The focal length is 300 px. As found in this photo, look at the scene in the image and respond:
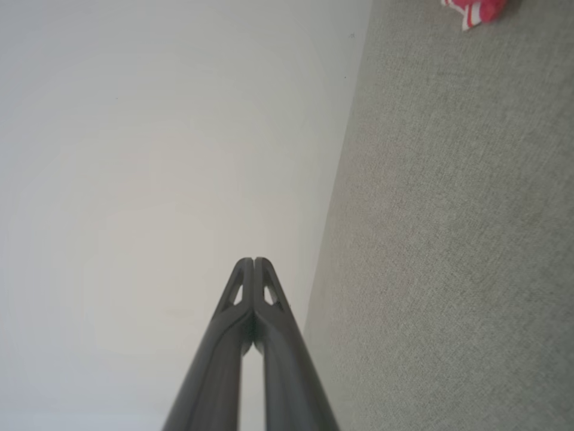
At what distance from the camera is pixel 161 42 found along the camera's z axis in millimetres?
430

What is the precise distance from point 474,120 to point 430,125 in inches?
1.44

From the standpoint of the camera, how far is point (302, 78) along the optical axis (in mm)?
519

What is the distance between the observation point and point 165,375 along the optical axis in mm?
726

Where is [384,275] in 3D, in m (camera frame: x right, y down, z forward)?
(0.079, 0.049, 0.252)

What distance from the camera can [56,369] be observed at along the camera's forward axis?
0.645 metres

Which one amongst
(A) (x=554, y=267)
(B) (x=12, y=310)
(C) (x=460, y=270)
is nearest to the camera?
(A) (x=554, y=267)

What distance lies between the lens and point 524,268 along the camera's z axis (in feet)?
0.464

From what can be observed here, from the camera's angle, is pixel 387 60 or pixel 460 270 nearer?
pixel 460 270

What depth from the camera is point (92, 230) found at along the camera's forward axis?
1.733ft

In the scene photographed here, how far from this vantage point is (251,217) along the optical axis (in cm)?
59.6

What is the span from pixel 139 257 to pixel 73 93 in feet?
1.058

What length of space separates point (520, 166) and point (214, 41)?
458 mm

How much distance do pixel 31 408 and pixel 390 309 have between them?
964mm

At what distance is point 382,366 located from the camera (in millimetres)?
255

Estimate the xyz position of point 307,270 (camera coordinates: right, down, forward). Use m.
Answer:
(0.047, 0.128, 0.701)

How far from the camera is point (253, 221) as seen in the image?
1.971 ft

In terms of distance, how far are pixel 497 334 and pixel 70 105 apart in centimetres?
57.4

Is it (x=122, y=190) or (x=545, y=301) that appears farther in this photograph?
(x=122, y=190)

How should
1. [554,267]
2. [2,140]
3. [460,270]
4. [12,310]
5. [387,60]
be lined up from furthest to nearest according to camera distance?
1. [12,310]
2. [2,140]
3. [387,60]
4. [460,270]
5. [554,267]

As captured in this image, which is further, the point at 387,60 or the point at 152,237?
the point at 152,237

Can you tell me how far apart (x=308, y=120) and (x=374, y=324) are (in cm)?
39.5

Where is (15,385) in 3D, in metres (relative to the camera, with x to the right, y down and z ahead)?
(-0.669, 0.424, 0.633)
